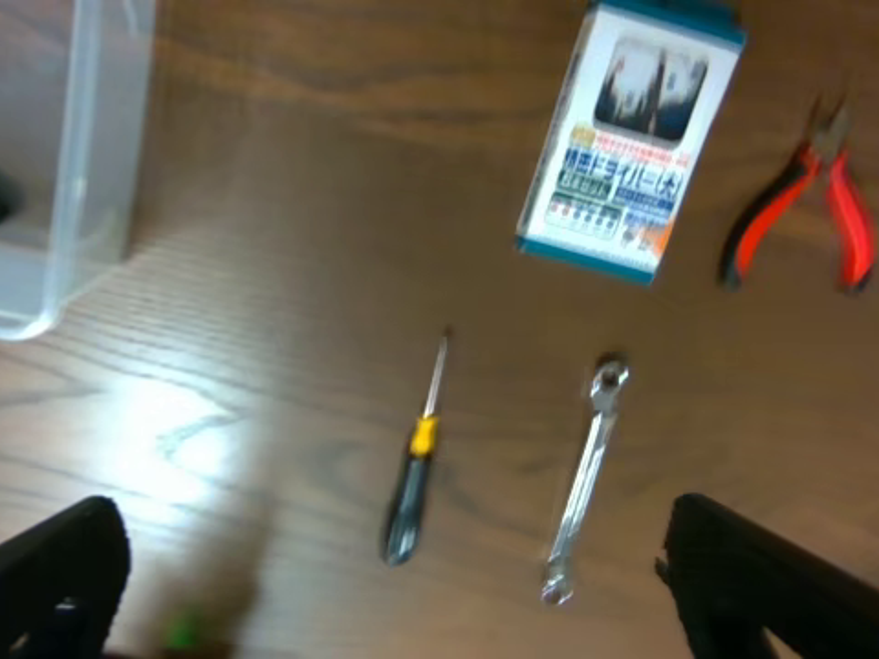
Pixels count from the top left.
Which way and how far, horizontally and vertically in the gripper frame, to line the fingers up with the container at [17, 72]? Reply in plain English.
You'd move 19.4 centimetres to the left and 6.5 centimetres up.
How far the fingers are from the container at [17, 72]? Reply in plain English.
33.2 centimetres away.
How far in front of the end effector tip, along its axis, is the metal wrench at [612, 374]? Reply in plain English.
24.0 centimetres ahead.
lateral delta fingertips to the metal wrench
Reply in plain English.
Best guess: 13.5 centimetres to the right.
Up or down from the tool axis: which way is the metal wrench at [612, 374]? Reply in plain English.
It's down.
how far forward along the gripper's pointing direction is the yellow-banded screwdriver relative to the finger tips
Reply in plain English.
The yellow-banded screwdriver is 20.8 centimetres ahead.
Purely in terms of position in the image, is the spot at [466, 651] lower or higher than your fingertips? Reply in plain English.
In the image, the spot at [466, 651] appears lower than the fingertips.
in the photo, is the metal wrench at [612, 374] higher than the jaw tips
Yes.
